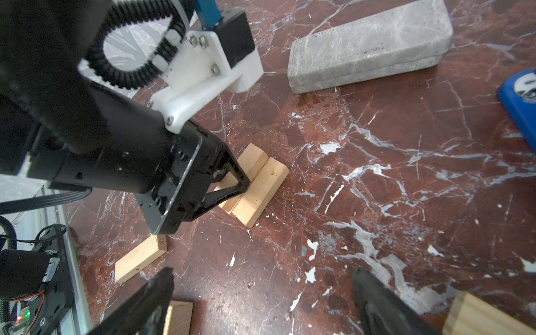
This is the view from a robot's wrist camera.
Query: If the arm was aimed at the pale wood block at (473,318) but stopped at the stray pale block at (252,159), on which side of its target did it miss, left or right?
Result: left
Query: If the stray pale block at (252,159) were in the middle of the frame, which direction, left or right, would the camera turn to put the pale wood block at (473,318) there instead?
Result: right
